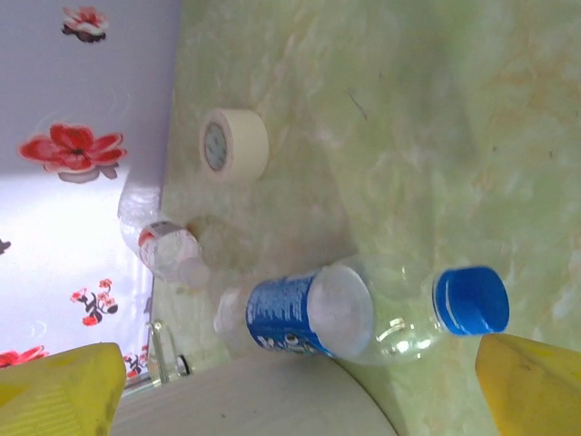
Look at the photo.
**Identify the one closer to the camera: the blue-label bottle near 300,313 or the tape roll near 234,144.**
the blue-label bottle

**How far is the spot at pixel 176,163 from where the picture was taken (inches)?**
19.2 in

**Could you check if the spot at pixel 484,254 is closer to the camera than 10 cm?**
no

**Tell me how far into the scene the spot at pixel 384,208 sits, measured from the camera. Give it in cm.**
22.6 cm

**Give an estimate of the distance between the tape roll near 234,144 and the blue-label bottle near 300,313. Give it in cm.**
14.7 cm

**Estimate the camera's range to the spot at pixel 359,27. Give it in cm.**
22.1 cm

